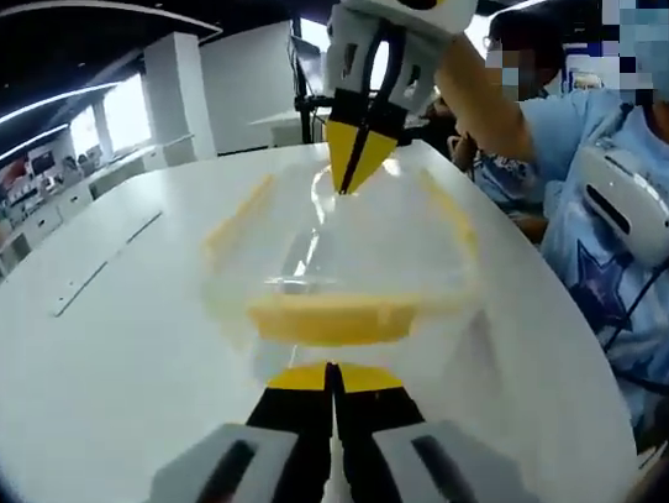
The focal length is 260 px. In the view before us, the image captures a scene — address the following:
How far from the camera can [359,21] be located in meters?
0.116

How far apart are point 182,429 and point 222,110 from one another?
5.153 meters

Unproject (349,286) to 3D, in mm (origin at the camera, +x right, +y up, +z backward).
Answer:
(13, -28, -212)

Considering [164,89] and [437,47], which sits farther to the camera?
[164,89]

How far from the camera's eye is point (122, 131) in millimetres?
3551

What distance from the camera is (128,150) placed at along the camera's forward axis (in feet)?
12.350

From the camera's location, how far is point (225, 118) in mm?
4101

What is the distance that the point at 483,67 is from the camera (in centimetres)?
19.5

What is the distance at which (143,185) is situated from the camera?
2.146ft

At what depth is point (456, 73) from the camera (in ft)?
0.677

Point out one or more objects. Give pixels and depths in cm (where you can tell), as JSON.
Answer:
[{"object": "white counter", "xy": [114, 352]}, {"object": "storage box", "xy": [341, 260], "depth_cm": 24.7}]

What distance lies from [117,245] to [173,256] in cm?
16.6

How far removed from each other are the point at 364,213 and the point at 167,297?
24.8cm

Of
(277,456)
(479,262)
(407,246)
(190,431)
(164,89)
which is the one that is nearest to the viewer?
(277,456)

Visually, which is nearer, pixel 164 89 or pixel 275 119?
pixel 275 119

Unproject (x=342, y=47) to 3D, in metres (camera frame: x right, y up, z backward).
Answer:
(0.006, 0.125, -0.125)

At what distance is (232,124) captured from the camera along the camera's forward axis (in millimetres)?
4164

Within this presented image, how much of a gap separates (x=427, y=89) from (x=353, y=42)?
2.21 inches
